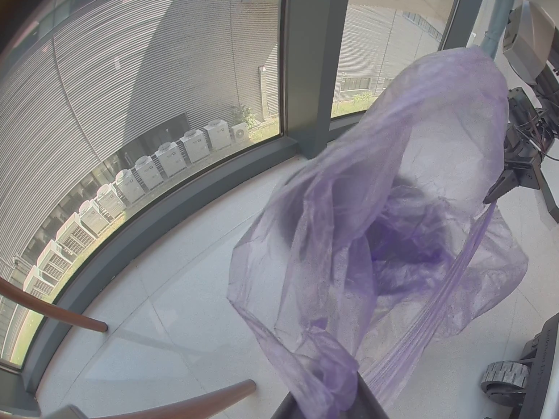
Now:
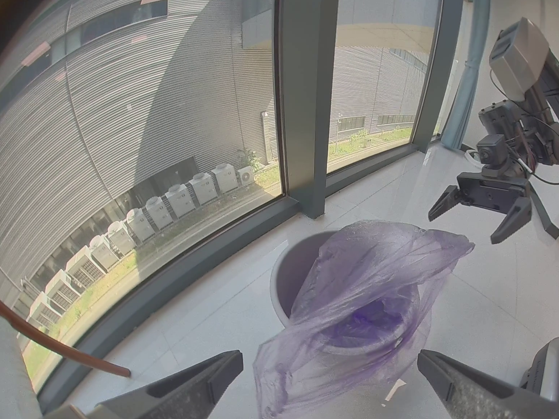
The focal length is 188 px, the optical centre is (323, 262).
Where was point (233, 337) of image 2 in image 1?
[217, 281]
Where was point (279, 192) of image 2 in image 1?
[277, 133]
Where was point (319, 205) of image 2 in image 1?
[320, 148]
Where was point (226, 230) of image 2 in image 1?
[217, 171]
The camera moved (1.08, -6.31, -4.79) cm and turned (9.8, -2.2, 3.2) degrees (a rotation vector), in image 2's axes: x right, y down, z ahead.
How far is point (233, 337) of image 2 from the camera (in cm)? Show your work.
Same point in image 1: (217, 281)
Lens distortion: too large to triangulate
Depth by eye ~ 42.9 cm
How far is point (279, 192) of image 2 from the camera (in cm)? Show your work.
Same point in image 1: (277, 133)
Lens distortion: too large to triangulate
Depth by eye ~ 71.7 cm
